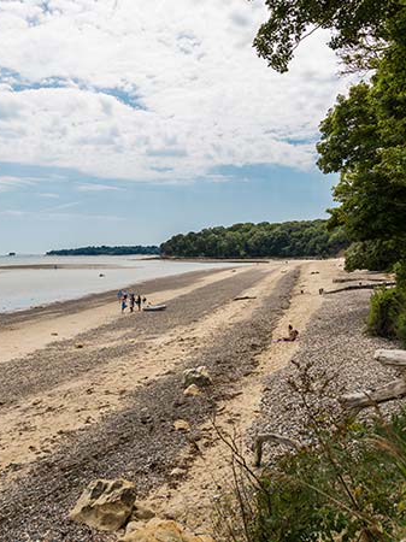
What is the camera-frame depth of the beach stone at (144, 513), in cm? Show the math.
Edge pixels: (130, 513), (156, 513)
True span parallel to the image plane ≈ 32.8 cm
Span in pixels = 156 − 130 = 26 px
Focal length ≈ 420 px
Depth = focal length × true span ÷ span in pixels = 420 × 32.8 ÷ 26 = 529.8 cm
